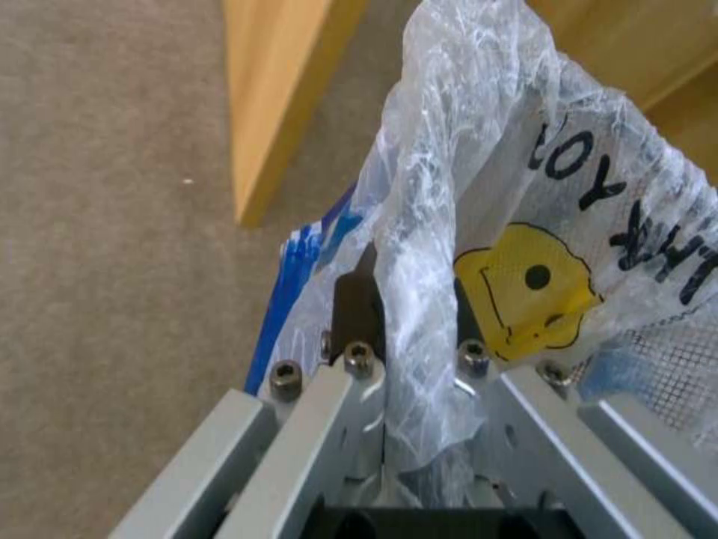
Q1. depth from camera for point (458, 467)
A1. 95 millimeters

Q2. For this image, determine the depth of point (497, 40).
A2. 140 millimeters

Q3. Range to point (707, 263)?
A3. 175 millimeters

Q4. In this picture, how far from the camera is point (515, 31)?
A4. 142 millimeters

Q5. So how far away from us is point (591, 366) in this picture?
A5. 232 millimeters

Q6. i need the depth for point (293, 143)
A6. 385 millimeters

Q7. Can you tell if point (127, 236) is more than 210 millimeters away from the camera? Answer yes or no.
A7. yes

